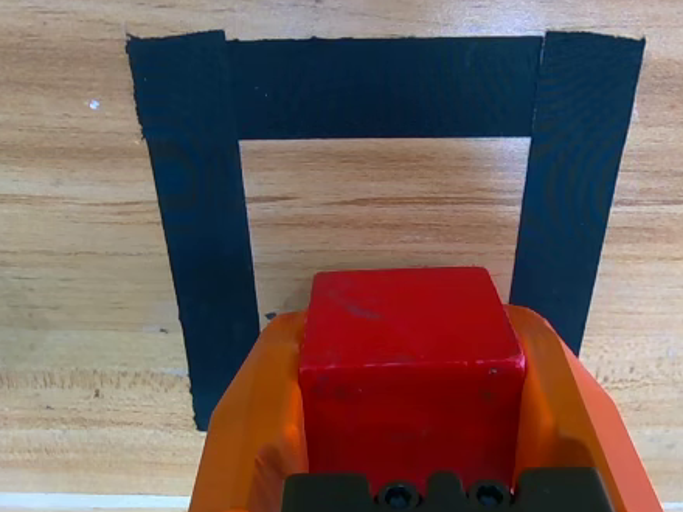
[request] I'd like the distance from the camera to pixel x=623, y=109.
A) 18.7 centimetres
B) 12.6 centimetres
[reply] B
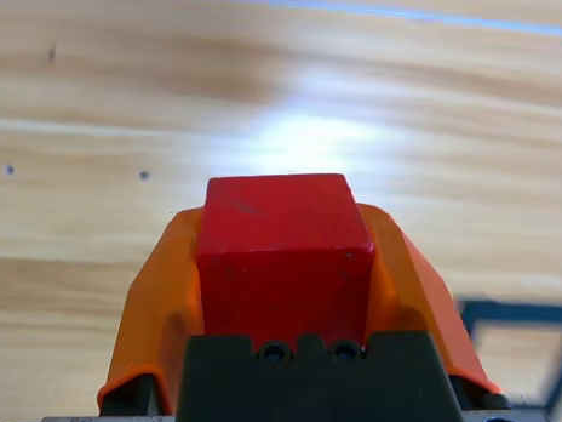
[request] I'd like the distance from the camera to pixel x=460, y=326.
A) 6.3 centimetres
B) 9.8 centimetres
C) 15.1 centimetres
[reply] B
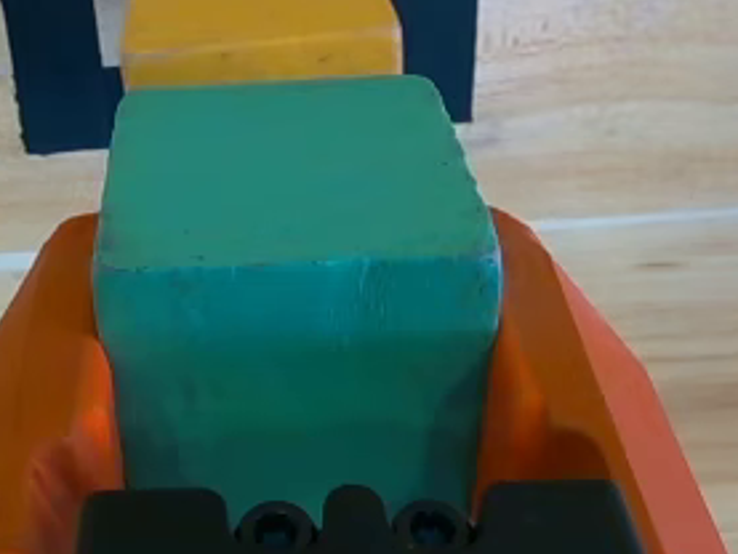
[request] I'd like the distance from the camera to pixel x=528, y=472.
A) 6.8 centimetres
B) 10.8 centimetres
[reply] B
